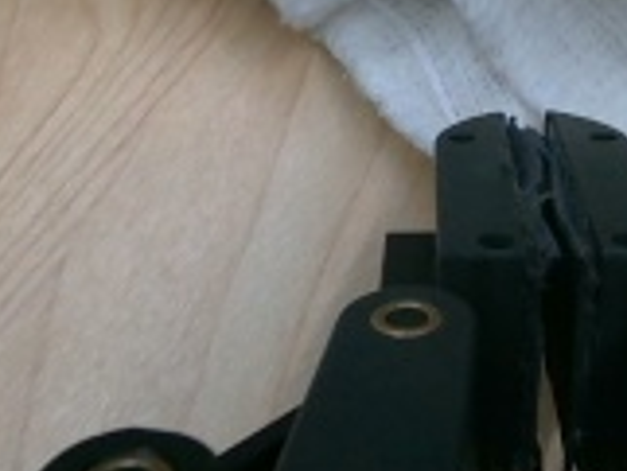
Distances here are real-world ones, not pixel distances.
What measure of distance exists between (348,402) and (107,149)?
0.241ft

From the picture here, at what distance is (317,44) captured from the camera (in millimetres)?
125

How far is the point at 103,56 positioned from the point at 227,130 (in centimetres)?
2.3

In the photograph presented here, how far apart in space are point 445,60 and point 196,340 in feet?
0.156

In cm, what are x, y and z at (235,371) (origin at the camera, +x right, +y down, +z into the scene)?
(-0.9, 1.7, 11.0)

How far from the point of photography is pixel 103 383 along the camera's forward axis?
4.40 inches

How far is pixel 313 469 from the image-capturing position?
0.056 m

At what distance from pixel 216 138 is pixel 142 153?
0.40 inches

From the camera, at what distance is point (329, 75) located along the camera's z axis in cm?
12.2

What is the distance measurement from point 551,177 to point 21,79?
0.080 meters

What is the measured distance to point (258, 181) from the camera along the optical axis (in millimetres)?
119

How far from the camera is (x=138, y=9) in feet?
0.432

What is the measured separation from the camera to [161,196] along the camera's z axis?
0.393ft

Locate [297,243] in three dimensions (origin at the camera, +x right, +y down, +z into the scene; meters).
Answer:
(-0.002, 0.001, 0.114)

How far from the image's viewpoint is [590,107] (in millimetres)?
101

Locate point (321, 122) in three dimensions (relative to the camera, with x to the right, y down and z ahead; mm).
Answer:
(2, -16, 120)

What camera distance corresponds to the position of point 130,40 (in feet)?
0.426
